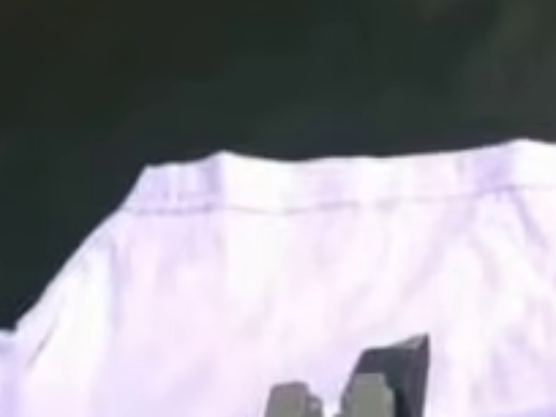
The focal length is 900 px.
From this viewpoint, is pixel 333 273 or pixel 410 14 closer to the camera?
pixel 333 273

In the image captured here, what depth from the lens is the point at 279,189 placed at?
12.06 inches

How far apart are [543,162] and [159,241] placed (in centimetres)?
12.6

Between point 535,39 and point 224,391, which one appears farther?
point 535,39

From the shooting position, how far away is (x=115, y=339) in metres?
0.283

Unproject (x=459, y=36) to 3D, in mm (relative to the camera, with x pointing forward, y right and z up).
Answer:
(338, 69, 66)

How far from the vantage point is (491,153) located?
0.291m

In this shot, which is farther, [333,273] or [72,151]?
[72,151]

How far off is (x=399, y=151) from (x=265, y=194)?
0.153ft

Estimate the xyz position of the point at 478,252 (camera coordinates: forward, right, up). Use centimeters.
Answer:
(26.7, 6.0, -1.3)

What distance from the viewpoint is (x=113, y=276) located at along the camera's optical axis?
30.0 centimetres

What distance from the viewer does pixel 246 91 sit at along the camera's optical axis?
1.146 ft

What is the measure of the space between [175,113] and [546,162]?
143 millimetres

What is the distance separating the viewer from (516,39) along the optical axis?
1.077 ft

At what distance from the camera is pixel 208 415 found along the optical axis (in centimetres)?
25.7

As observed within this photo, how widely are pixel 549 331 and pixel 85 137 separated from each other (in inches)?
7.55

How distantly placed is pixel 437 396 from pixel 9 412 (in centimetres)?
11.9

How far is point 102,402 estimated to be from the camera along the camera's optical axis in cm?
27.0

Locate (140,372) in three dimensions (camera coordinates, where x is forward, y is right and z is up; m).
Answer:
(0.273, -0.037, -0.046)

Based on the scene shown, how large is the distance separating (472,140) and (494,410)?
102 millimetres

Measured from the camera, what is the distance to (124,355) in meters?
0.279
